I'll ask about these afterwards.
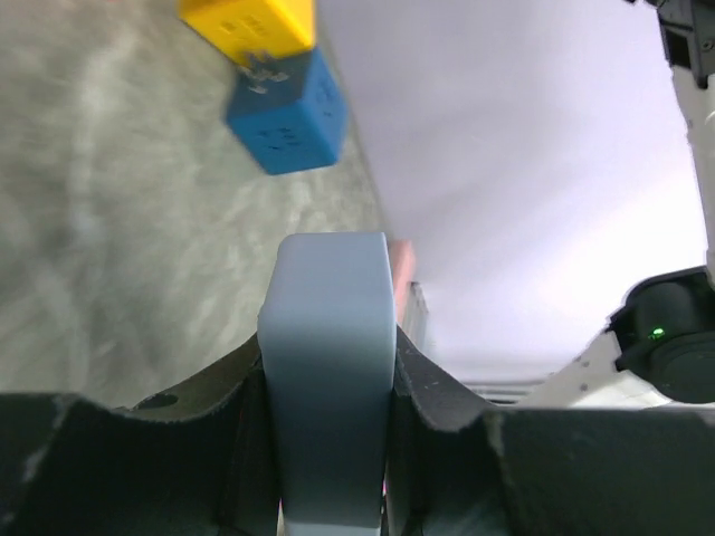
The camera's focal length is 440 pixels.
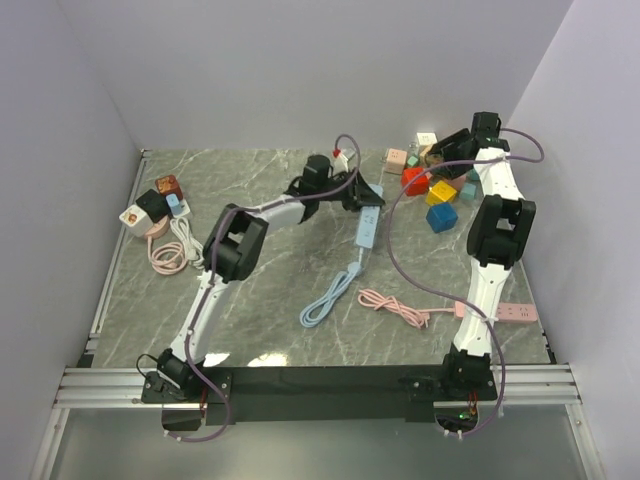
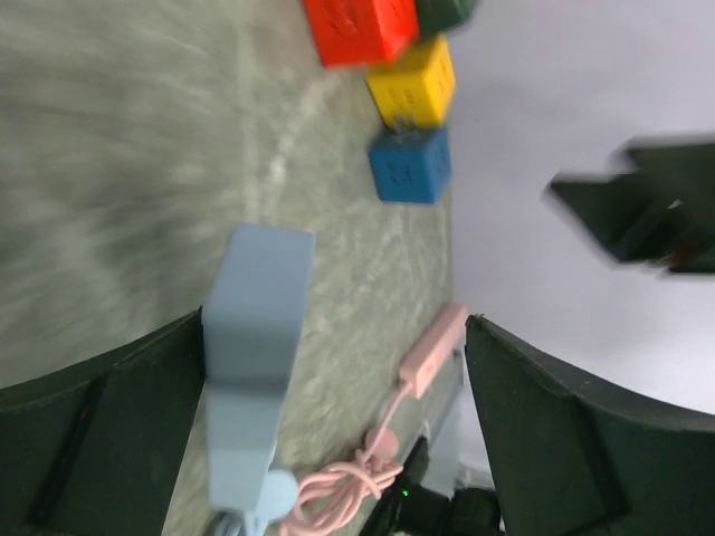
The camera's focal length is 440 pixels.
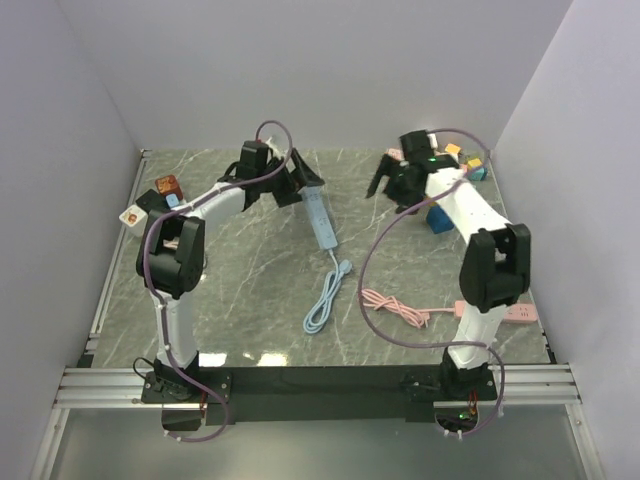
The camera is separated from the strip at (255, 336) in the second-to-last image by 12 cm.
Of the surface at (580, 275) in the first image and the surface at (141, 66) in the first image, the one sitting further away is the surface at (580, 275) in the first image.
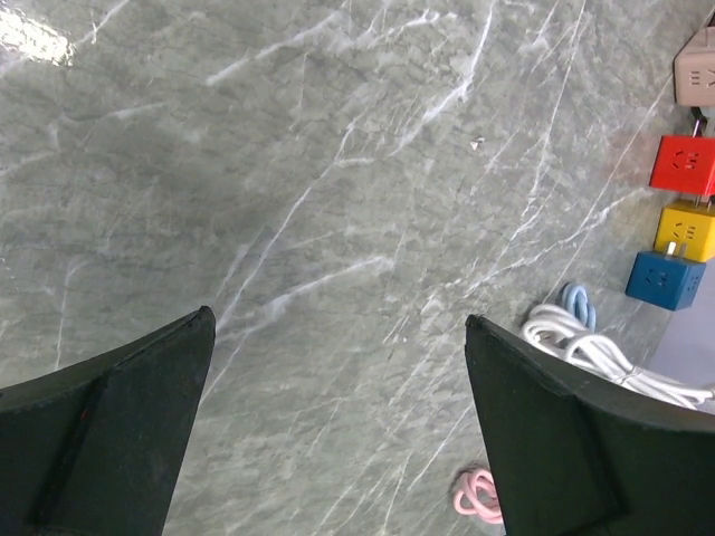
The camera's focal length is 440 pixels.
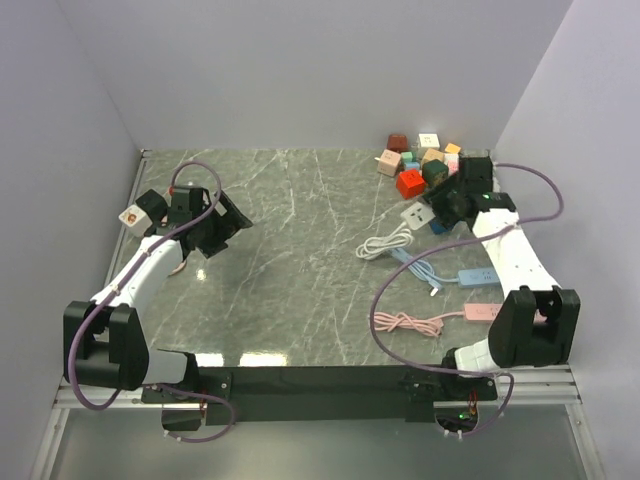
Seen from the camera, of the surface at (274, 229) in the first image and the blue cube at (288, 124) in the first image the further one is the surface at (274, 229) in the first image.
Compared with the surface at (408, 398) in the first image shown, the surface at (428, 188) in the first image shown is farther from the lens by 51 cm.
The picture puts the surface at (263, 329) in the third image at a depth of 12 cm.
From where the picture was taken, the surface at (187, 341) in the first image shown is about 24 cm away.
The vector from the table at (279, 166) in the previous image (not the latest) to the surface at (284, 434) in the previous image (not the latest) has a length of 19 cm.
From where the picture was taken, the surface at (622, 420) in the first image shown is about 3 cm away.
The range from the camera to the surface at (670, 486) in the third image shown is 6 cm.
